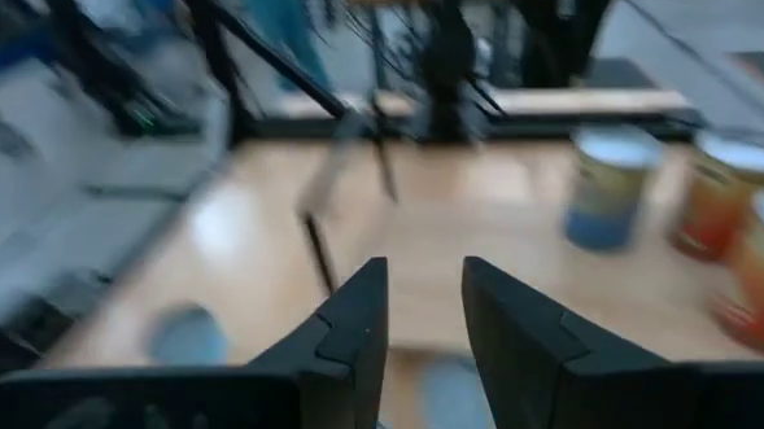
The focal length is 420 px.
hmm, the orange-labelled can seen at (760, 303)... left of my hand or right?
right

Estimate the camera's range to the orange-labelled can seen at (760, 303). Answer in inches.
about 11.2 inches

